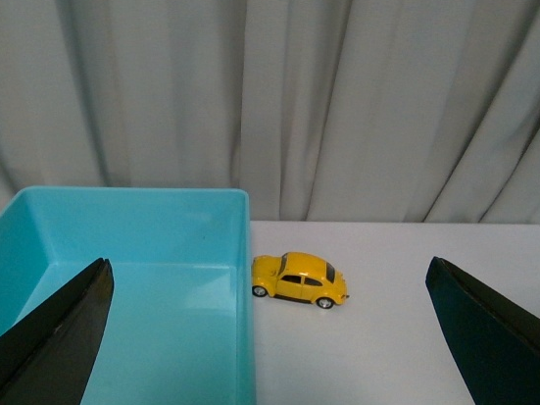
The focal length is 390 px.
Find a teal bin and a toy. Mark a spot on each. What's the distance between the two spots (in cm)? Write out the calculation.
Teal bin: at (175, 350), depth ≈ 36.7 cm
Toy: at (302, 277), depth ≈ 39.7 cm
Offset across the image ≈ 13.9 cm
Depth offset = 39.7 - 36.7 = 3.0 cm
Total distance = √(offset across the image² + depth offset²) = √(13.9² + 3.0²) = 14.2 cm
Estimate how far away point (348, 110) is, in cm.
43.5
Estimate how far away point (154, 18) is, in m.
0.380
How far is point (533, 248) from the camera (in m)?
0.507
